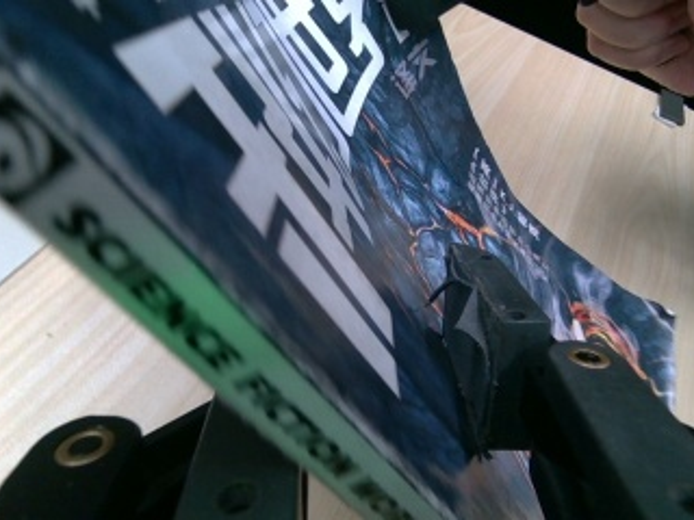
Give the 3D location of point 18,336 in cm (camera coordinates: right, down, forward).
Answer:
(-13.5, 3.2, 19.5)

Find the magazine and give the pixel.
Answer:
[259, 185]

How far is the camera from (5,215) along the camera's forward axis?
22.6 centimetres

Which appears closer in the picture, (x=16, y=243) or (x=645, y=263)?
(x=16, y=243)

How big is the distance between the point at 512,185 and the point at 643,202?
9.8 centimetres

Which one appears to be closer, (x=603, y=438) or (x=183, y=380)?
(x=603, y=438)

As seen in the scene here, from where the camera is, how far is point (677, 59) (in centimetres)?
20.8

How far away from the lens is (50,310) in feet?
0.668

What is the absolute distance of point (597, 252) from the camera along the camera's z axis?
0.928ft

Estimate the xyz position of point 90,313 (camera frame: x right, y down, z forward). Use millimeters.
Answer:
(-112, 23, 206)

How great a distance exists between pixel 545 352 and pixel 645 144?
0.371 metres

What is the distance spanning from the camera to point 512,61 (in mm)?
398

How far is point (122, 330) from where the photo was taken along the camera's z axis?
0.670 feet

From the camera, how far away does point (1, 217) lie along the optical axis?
0.739 feet

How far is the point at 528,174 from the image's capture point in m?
0.315

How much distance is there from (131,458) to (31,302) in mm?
179

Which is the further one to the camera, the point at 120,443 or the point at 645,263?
the point at 645,263

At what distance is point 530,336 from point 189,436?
0.055 meters
